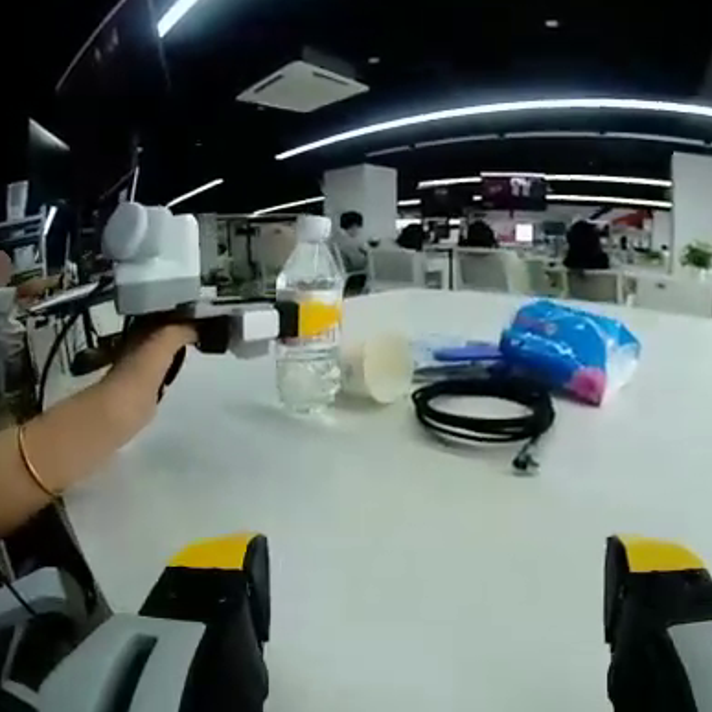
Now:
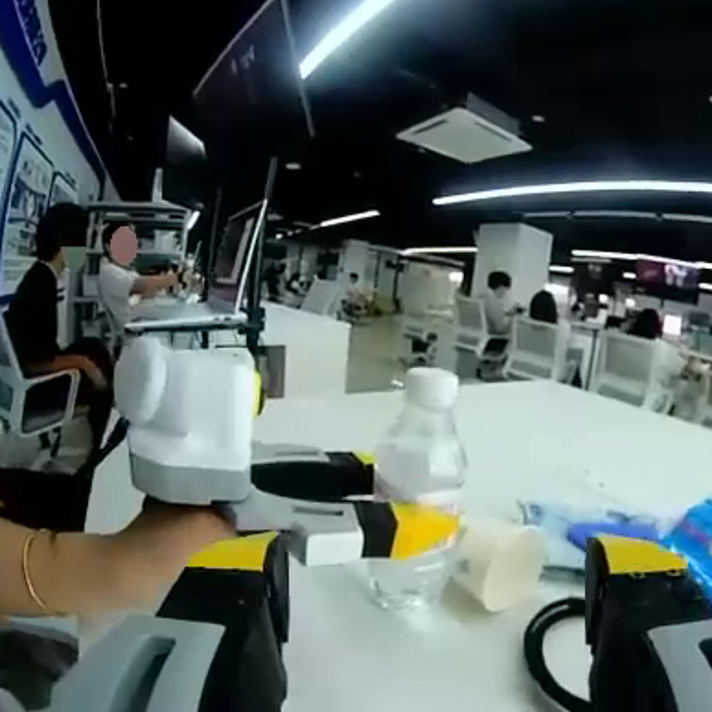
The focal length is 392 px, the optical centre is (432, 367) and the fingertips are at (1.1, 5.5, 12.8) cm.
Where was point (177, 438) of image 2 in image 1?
[153, 258]
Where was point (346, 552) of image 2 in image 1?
[269, 329]
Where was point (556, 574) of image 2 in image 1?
[428, 378]
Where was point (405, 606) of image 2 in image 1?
[311, 413]
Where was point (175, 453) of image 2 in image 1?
[151, 271]
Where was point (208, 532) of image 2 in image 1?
[172, 336]
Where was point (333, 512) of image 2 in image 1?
[257, 302]
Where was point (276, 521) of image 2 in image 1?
[222, 310]
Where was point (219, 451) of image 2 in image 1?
[180, 267]
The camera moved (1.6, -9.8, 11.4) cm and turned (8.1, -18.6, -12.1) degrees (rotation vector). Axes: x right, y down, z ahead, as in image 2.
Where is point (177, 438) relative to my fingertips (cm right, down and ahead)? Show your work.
Same point in image 1: (153, 258)
Lens distortion: too large to triangulate
Estimated depth ~ 14.2 cm
Right of the camera ~ -11.1 cm
Down from the camera ~ 3.1 cm
From the fingertips = (right, down, depth) - fingertips = (-11.1, 3.1, 14.2) - (1.1, 5.5, 12.8) = (-12.2, -2.4, 1.4) cm
Is that point where the fingertips would close? no
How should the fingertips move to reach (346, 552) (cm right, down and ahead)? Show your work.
Same point in image 1: (269, 329)
Lens distortion: too large to triangulate
Estimated depth ~ 18.1 cm
Right of the camera ~ -4.4 cm
Down from the camera ~ 9.5 cm
From the fingertips = (right, down, depth) - fingertips = (-4.4, 9.5, 18.1) - (1.1, 5.5, 12.8) = (-5.5, 4.0, 5.3) cm
Is that point where the fingertips would close? no
